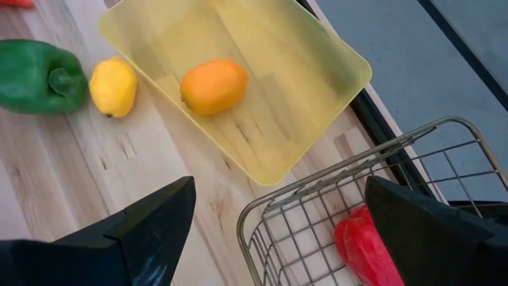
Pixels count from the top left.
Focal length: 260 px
[request] After mirroring the image horizontally, which of the two has the smaller x coordinate, the red toy pepper near (359, 242) or the green pepper near (43, 78)?
[reply] the red toy pepper
[request] If the green pepper near (43, 78) rolls and bumps the red toy pepper near (359, 242), does the red toy pepper near (359, 242) get pushed right or left as the camera sees it?
[reply] right
